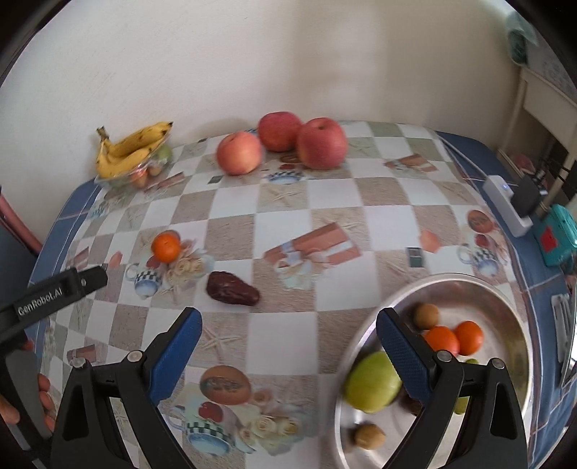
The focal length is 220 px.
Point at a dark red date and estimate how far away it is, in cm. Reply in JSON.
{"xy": [232, 289], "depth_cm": 20.3}
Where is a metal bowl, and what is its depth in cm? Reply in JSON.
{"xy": [451, 285], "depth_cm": 17.2}
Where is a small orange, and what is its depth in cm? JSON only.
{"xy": [166, 247], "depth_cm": 23.9}
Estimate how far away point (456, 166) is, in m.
0.303
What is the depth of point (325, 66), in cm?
30.7
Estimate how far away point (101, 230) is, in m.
0.318
